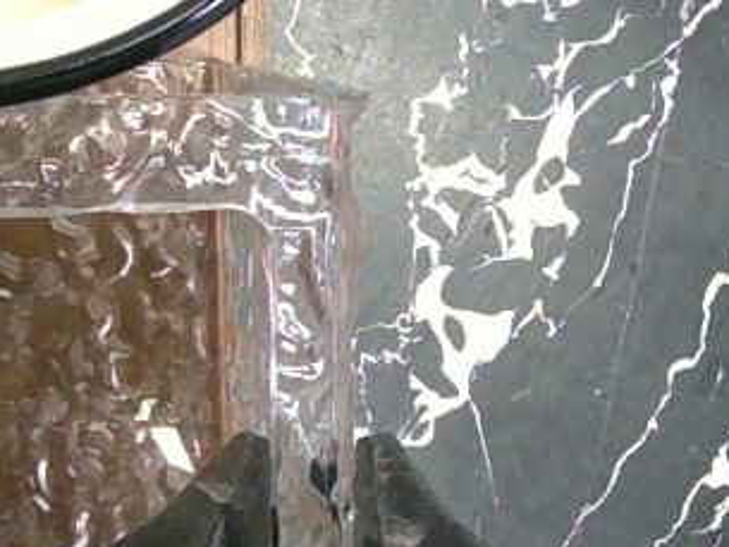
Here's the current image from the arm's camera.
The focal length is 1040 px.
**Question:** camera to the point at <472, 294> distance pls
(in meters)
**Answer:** 0.245 m.

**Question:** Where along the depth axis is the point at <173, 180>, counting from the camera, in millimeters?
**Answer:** 111 mm.

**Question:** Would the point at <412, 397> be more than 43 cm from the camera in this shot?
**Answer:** No.

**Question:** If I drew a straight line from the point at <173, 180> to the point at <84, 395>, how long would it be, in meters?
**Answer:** 0.077 m.

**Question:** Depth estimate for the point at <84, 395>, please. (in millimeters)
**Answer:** 176 mm.

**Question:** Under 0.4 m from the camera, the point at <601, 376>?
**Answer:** Yes.

